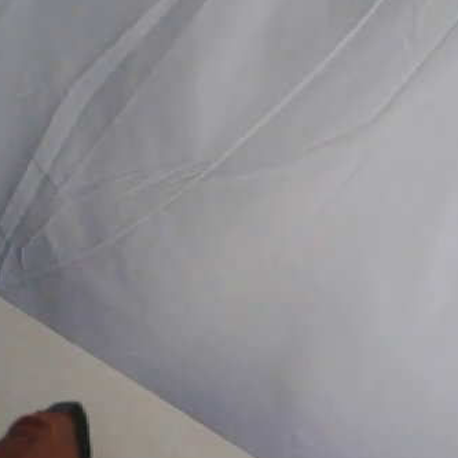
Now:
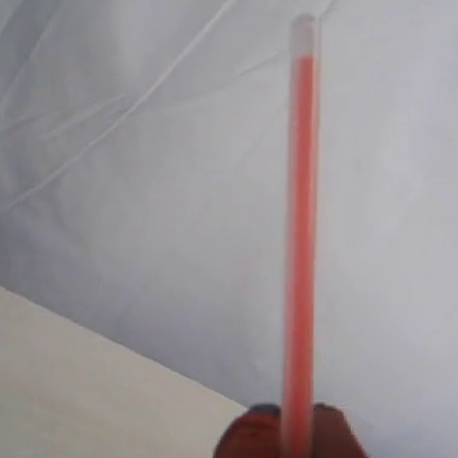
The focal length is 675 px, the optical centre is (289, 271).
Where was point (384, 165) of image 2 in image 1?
[442, 247]
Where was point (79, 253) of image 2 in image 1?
[137, 309]
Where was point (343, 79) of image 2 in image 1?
[407, 161]
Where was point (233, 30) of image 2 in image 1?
[305, 109]
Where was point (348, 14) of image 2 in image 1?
[418, 101]
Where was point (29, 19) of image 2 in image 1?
[117, 88]
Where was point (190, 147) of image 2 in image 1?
[254, 216]
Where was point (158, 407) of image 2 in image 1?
out of view
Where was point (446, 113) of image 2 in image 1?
out of view
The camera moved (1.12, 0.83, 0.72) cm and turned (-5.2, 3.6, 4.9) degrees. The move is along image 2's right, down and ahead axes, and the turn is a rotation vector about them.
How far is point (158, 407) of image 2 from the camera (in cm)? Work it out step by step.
In image 1: out of view, so can't triangulate
Estimated depth ≈ 59.3 cm
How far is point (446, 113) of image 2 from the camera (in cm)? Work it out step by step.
In image 1: out of view, so can't triangulate
Estimated depth ≈ 71.6 cm
